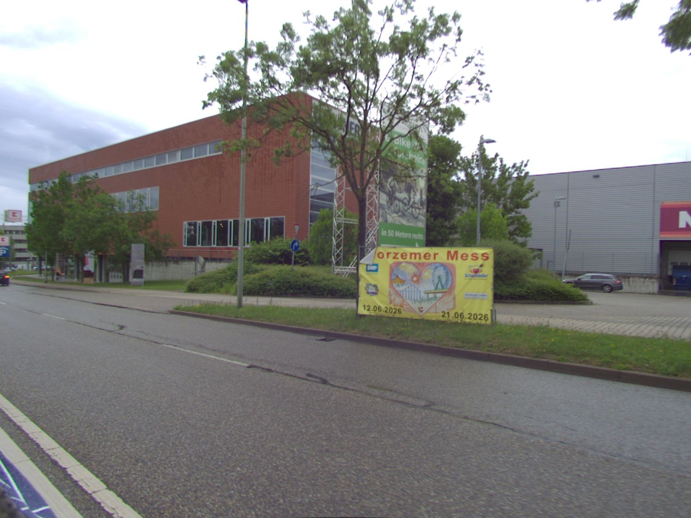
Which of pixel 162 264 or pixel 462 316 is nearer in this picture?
pixel 462 316

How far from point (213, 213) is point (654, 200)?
4424cm

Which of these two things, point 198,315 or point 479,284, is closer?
point 479,284

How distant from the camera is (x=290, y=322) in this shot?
11.6 metres

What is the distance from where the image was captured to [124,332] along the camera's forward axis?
1094 centimetres

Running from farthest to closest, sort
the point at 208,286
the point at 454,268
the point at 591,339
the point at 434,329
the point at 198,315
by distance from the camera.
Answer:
the point at 208,286 → the point at 198,315 → the point at 454,268 → the point at 434,329 → the point at 591,339

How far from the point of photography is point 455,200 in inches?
1085

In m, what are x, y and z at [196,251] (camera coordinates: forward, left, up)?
(43.63, 15.03, 0.74)

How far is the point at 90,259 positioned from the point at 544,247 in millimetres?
47426

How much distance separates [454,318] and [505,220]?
1678cm

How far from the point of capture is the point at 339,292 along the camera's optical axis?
19.8 meters

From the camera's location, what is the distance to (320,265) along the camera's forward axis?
27006 millimetres

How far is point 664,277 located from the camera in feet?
154

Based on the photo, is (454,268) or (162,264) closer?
(454,268)

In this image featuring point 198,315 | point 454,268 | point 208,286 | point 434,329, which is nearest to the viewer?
point 434,329

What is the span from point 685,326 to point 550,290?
27.0 ft

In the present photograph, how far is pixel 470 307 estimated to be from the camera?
33.3 ft

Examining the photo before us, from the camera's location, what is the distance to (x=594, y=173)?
46.8 m

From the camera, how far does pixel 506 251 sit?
1867 cm

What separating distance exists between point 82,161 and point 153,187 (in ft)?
64.2

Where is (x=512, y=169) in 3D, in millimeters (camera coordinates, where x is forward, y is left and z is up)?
(32184, -12526, 6508)

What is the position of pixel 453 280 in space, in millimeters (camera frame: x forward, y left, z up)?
(10245, -2582, -492)

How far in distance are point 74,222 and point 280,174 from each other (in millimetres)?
17548
